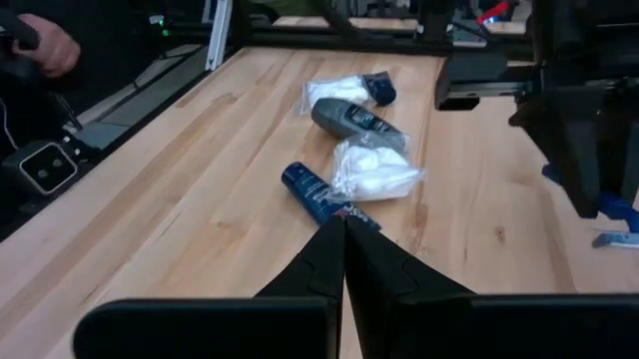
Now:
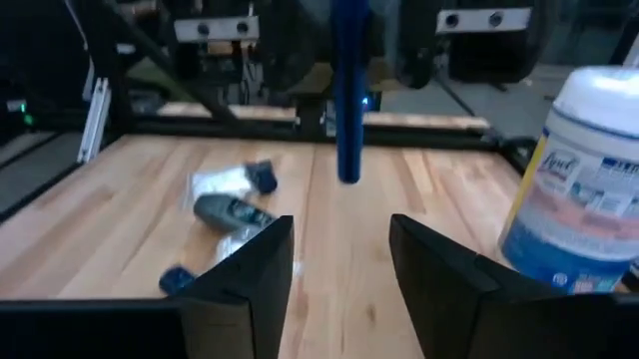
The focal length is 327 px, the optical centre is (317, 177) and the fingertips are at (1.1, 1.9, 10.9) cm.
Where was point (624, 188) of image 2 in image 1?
out of view
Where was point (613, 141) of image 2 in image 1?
out of view
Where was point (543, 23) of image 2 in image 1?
out of view
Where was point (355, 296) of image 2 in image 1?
[482, 215]
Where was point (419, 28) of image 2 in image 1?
out of view
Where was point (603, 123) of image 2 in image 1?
out of view
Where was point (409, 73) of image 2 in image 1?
out of view
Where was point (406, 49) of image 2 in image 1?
out of view
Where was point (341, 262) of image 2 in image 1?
[467, 179]
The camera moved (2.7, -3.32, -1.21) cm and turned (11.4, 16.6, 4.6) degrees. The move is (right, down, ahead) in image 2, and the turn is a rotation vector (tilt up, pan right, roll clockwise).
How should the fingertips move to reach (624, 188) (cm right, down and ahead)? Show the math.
In image 1: out of view, so can't triangulate
Depth ≈ 24.9 cm
Right of the camera ≈ 23.7 cm
Down from the camera ≈ 0.9 cm
Offset = (right, down, depth) - fingertips = (23.7, 0.9, 24.9) - (1.1, 1.9, 10.9) = (22.6, -1.0, 14.0) cm
Would the fingertips close on that exact spot? no
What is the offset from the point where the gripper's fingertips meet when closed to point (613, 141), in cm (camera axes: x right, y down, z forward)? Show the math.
In image 1: out of view, so can't triangulate
Depth ≈ 24.2 cm
Right of the camera ≈ 22.2 cm
Down from the camera ≈ -2.7 cm
Offset = (right, down, depth) - fingertips = (22.2, -2.7, 24.2) - (1.1, 1.9, 10.9) = (21.1, -4.6, 13.3) cm
Would the fingertips close on that exact spot? no
